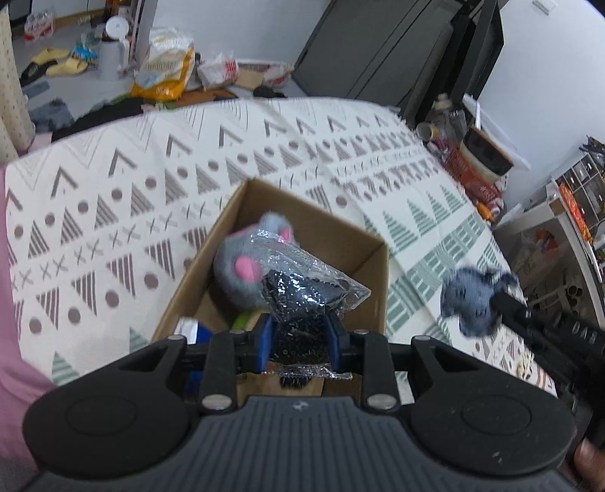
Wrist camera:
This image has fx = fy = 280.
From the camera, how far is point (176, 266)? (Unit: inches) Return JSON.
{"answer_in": 10.5}
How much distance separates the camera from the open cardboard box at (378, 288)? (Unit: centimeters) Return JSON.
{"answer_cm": 24.4}
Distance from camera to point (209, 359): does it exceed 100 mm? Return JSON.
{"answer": false}
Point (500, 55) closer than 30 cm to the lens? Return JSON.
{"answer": false}
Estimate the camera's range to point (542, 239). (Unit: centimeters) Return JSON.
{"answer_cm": 71.7}
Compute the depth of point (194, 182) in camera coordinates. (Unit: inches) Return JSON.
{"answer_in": 12.7}
